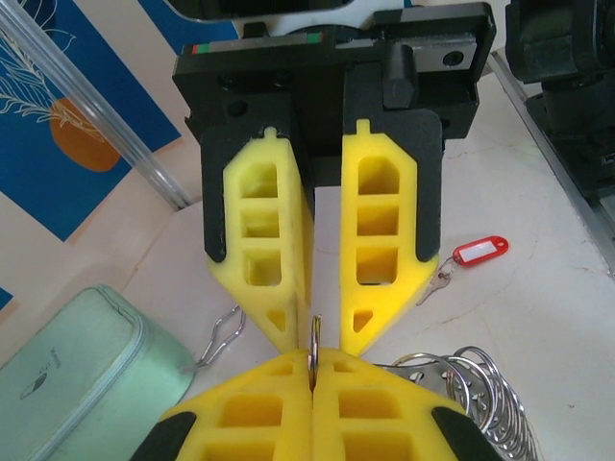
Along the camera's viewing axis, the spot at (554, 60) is 12.3 inches out.
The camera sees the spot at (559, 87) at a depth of 13.5 inches.
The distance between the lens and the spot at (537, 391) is 9.4 inches.
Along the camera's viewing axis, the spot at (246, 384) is 2.9 inches out.
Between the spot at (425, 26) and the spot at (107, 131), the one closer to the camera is the spot at (425, 26).
